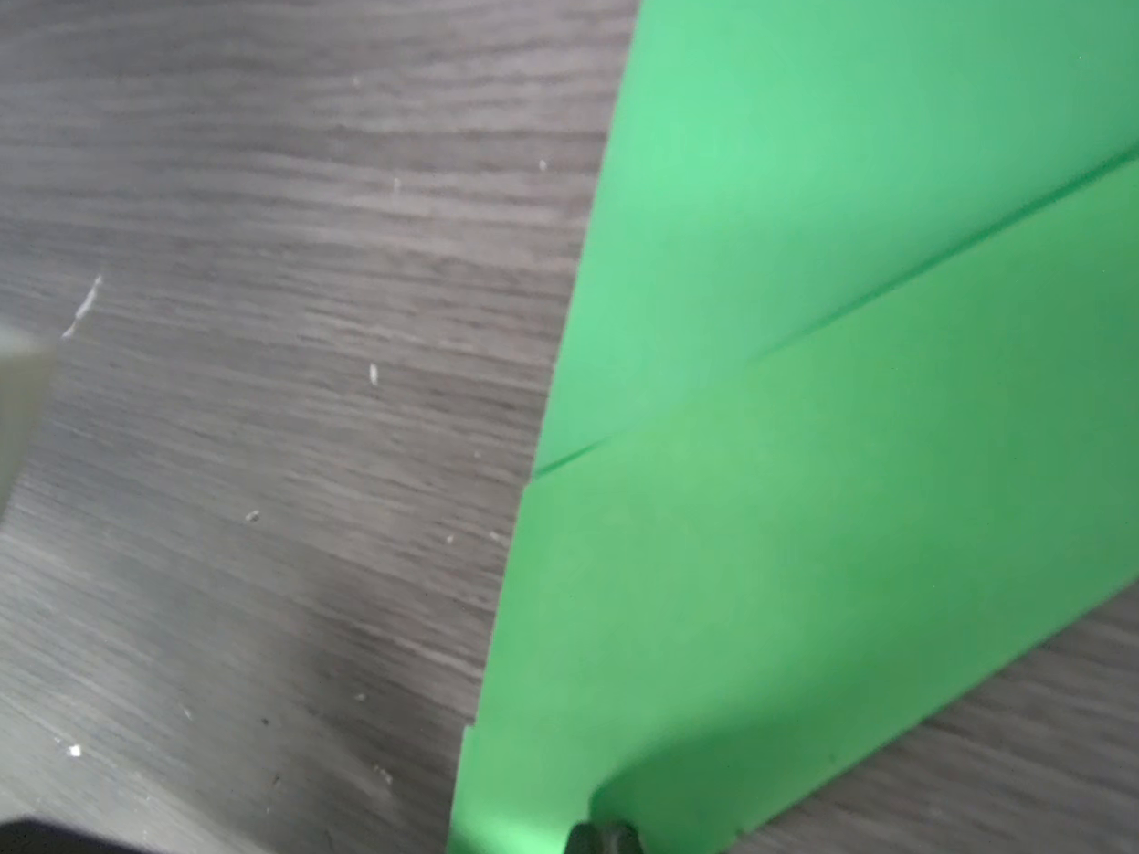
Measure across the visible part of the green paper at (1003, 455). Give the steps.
True span ≈ 3.7 cm
Endpoints: (894, 288), (1099, 601)
Span in the image = √((1099 − 894)² + (601 − 288)²) = 374 px
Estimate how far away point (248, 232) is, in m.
0.106
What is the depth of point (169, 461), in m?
0.127
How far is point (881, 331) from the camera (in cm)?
6.6
